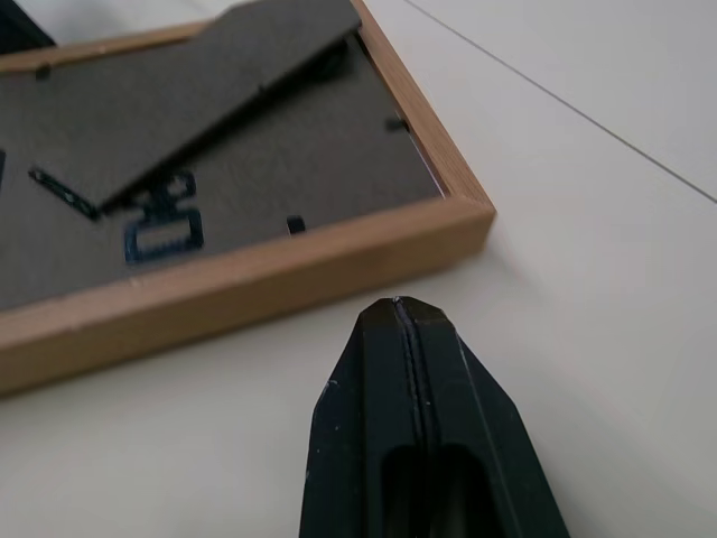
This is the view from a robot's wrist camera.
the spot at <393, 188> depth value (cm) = 12.9
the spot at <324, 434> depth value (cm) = 6.1
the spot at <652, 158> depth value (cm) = 16.2
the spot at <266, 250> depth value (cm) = 10.9
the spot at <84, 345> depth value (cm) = 10.5
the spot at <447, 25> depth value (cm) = 21.9
